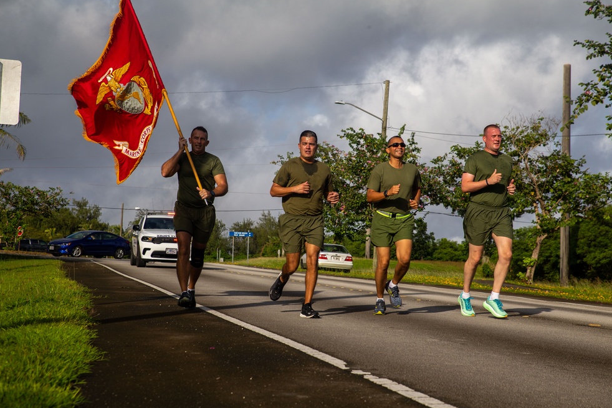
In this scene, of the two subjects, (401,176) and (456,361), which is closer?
(456,361)

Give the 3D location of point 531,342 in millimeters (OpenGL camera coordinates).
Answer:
(2082, -1281, -6137)

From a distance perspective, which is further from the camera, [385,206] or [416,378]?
[385,206]

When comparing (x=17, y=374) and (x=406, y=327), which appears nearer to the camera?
(x=17, y=374)

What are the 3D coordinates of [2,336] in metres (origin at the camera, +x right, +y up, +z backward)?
(-2.35, -1.02, -5.16)

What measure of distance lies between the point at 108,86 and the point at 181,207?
1.67m

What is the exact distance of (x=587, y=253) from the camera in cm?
2642

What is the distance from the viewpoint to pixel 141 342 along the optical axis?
548cm

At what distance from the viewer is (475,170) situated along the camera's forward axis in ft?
26.6

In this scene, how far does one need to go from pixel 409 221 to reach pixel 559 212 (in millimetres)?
15818

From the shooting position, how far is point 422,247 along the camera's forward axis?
71352mm

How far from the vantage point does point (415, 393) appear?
3884mm

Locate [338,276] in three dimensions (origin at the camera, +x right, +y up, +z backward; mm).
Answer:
(1117, -2490, -22748)

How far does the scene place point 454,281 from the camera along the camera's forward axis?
20320mm

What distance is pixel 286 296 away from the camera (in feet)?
35.5

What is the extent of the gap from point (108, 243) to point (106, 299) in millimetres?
26874

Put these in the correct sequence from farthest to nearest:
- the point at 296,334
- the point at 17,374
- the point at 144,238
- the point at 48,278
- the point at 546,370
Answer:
1. the point at 144,238
2. the point at 48,278
3. the point at 296,334
4. the point at 546,370
5. the point at 17,374

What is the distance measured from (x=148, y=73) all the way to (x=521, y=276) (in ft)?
58.2

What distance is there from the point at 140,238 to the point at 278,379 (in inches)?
685

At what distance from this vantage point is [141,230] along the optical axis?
69.8ft

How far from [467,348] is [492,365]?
2.67 feet

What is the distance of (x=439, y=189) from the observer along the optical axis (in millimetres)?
33519

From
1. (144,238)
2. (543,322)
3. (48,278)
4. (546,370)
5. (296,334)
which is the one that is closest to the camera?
(546,370)
